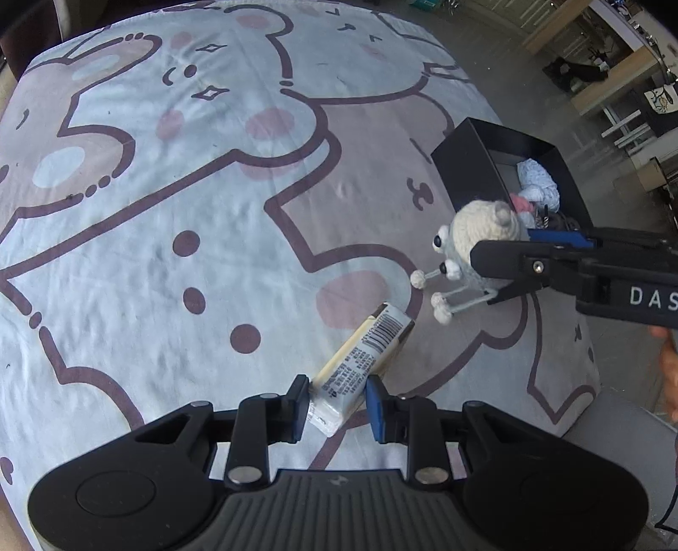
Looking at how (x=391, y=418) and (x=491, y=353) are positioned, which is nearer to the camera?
(x=391, y=418)

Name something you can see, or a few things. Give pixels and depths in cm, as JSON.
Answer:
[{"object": "flat cream packet", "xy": [365, 356], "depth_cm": 15.6}]

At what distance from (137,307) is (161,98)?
209 mm

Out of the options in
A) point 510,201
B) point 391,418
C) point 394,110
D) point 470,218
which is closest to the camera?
point 391,418

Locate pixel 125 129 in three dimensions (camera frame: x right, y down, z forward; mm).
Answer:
(-195, -165, 205)

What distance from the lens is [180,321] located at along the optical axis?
0.196 m

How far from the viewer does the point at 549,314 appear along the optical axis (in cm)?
32.0

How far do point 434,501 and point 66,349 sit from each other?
24.3 cm

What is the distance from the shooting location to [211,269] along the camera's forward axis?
21.0cm

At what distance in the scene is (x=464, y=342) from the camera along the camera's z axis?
0.265 meters

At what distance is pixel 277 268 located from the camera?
224 mm

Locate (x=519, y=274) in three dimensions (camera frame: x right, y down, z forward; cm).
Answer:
(7.8, -1.5, 11.9)

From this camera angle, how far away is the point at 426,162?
29.8 cm

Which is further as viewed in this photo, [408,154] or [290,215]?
[408,154]

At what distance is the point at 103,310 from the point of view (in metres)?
0.179

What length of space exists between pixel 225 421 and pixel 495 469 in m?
0.080

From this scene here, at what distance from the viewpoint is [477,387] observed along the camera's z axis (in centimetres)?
26.2

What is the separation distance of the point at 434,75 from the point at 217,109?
329mm
